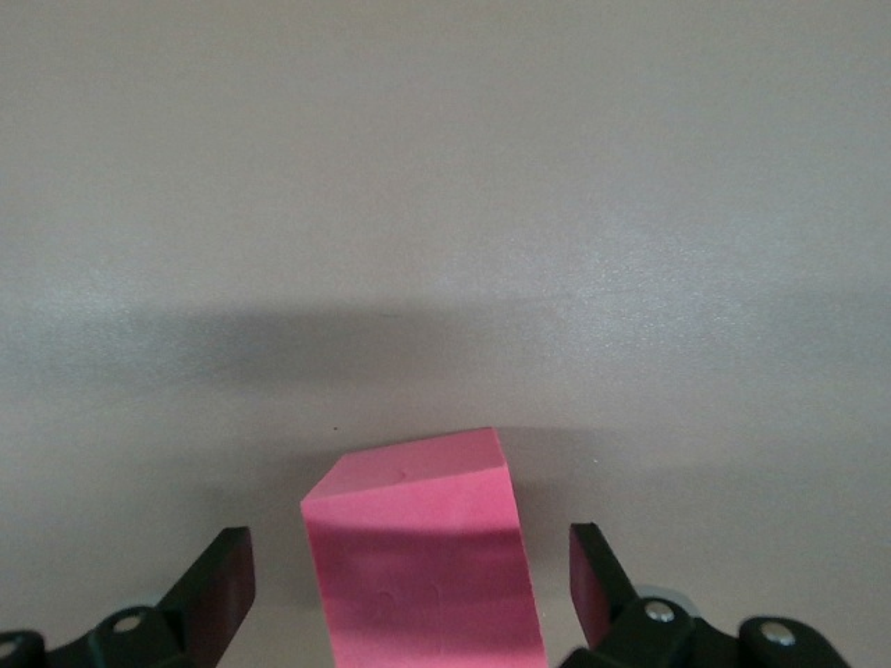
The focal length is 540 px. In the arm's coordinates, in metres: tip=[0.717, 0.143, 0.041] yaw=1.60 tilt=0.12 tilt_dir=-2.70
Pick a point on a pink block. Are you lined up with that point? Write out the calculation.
Pink block: at (412, 522)
Where the gripper would land: (413, 532)
Error right in the picture ≈ 0.002 m
Error up in the picture ≈ 0.010 m
Picture right, in the arm's axes = (cos(yaw), sin(yaw)) = (cos(1.60), sin(1.60)) = (-0.029, 1.000)
Picture up, in the arm's axes = (-sin(yaw), cos(yaw)) = (-1.000, -0.029)
Move = error right × picture right + error up × picture up = 0.002 × (-0.029, 1.000) + 0.010 × (-1.000, -0.029) = (-0.010, 0.002) m
Target = tip + move = (0.717, 0.143) + (-0.010, 0.002) = (0.707, 0.145) m
Distance to move = √((-0.010)² + 0.002²) = 0.010 m
Lined up (within 0.02 m)? 0.010 < 0.02, so yes
